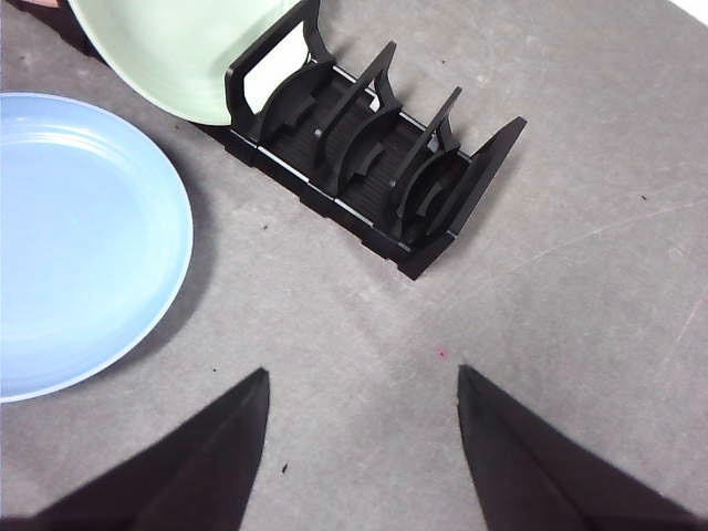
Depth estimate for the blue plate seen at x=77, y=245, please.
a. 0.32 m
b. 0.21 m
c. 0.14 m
a.

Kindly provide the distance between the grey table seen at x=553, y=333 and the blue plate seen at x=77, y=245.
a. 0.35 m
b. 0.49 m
a.

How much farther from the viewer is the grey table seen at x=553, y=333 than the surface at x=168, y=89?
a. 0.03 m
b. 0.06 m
b.

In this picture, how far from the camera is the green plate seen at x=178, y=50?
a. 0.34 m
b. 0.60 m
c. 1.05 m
a.

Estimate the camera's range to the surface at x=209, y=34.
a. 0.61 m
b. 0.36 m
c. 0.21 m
b.

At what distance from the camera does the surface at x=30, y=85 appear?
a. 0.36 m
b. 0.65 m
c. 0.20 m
a.

